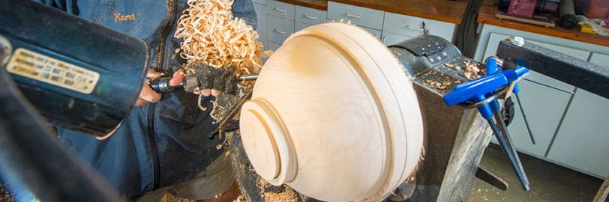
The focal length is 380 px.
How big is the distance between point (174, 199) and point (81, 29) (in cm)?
162

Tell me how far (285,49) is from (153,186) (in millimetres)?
1124

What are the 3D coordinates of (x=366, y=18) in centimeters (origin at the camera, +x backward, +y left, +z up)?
(-320, -51, 69)

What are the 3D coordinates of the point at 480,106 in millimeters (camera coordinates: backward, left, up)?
(-811, -358, -11)

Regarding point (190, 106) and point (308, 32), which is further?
point (190, 106)

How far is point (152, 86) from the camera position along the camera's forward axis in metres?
1.16

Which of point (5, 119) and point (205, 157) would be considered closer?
point (5, 119)

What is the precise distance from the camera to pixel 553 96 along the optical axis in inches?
106

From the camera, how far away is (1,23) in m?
0.49

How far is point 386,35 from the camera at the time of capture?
3.18m

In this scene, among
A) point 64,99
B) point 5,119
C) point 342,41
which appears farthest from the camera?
point 342,41

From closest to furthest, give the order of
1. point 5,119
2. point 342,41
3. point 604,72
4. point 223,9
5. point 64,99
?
point 5,119 → point 64,99 → point 342,41 → point 604,72 → point 223,9

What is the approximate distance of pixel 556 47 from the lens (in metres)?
2.55

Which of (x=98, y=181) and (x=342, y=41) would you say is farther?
(x=342, y=41)

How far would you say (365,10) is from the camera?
3181mm

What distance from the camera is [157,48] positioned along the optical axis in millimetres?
1332

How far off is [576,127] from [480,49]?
0.82 m

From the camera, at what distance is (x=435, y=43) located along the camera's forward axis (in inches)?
41.6

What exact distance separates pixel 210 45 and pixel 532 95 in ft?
8.02

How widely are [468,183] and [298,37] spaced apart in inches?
29.7

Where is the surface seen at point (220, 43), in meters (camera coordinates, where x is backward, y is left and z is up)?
(-1.18, 0.27, 0.18)

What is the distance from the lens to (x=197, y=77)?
110 centimetres

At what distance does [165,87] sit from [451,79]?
0.81m
